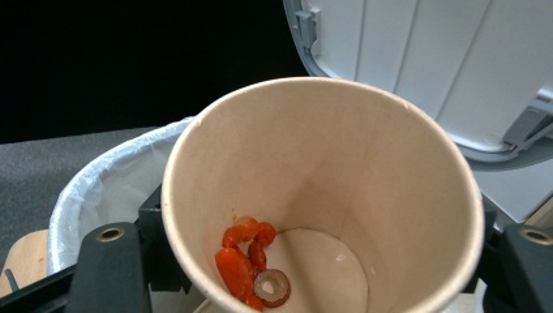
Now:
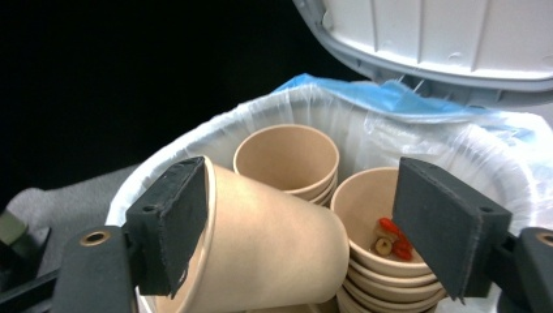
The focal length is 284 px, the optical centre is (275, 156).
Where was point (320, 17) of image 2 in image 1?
[309, 44]
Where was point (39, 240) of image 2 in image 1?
out of view
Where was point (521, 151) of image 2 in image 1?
hidden
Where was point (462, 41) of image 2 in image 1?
[428, 101]
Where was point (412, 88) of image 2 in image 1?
hidden
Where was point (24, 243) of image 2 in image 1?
out of view
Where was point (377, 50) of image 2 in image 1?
hidden
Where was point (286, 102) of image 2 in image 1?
hidden
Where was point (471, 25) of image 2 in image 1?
[439, 91]
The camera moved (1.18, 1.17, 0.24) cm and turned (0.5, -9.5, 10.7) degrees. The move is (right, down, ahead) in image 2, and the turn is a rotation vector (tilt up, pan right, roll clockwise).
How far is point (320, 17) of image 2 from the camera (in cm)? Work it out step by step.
Match in image 1: (309, 44)
Lens distortion: small
With the camera's turn undone = (309, 44) rotated by (-0.5, 9.5, -10.7) degrees = (336, 35)
Shift in y = 35 - 17 = 18 px
Pixels from centre = 35 - 156 = -121 px
Depth = (focal length × move down - pixels from centre × move ahead) / shift = (284 × 1.17 - (-121) × 0.24) / 18 = (332.28 - (-29.04)) / 18 = 361.32 / 18 = 20.1 cm
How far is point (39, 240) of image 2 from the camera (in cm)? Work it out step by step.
Match in image 1: out of view, so can't triangulate
Depth ≈ 106.8 cm
